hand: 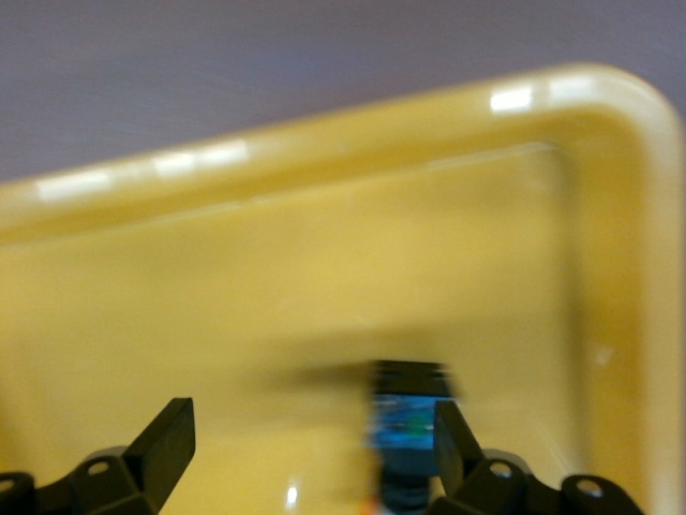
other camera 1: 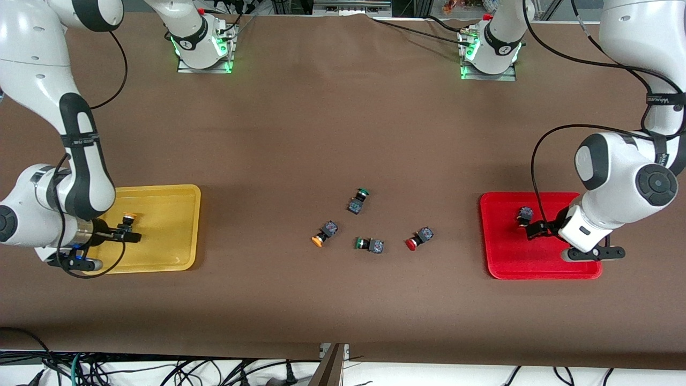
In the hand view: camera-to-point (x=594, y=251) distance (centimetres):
18
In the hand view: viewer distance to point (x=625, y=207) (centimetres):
17
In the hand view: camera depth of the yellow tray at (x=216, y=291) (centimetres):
19
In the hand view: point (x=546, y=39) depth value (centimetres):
16
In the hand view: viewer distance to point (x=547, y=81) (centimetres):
15
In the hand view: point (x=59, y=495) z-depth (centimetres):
10
